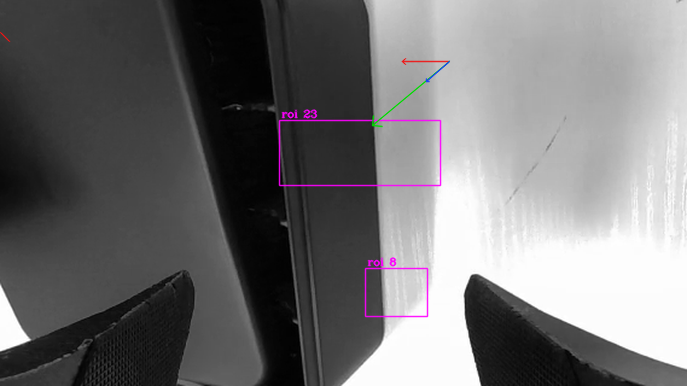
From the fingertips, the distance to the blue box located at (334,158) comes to 53mm.
